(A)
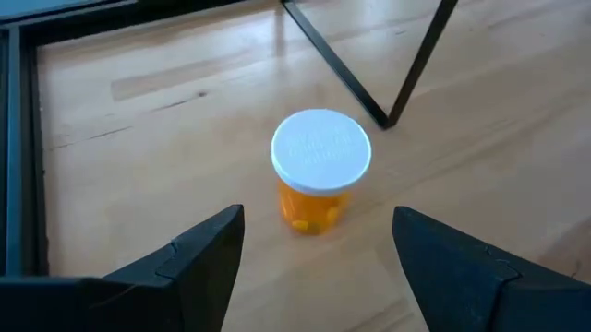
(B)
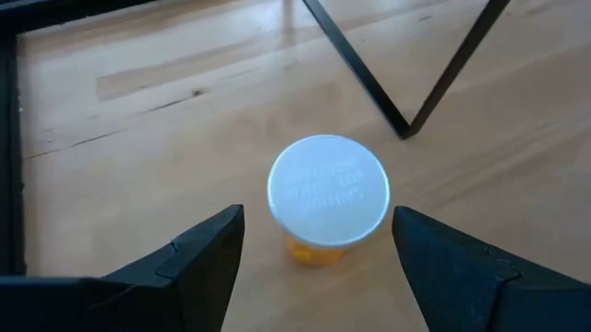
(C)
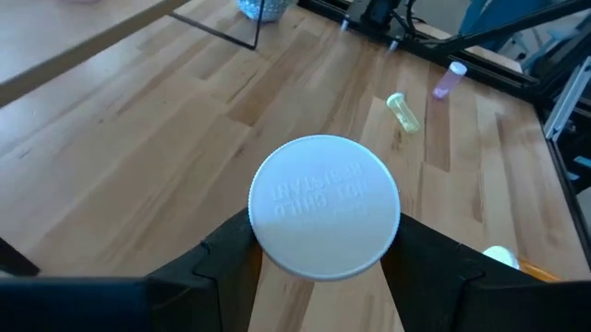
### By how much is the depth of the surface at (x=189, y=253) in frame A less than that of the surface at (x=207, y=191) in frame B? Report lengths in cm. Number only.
10.6

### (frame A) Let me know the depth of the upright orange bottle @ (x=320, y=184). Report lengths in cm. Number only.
12.4

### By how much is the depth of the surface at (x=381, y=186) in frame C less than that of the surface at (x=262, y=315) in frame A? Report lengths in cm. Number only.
6.5

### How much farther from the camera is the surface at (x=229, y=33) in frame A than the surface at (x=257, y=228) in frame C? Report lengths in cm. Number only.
18.6

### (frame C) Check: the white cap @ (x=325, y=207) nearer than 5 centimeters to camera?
No

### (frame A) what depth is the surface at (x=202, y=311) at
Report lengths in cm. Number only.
7.0

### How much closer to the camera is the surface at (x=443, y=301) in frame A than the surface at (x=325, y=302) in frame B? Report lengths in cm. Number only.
7.2

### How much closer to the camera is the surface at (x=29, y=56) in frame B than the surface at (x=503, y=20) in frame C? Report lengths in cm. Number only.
32.2

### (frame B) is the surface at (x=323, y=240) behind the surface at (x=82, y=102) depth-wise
No

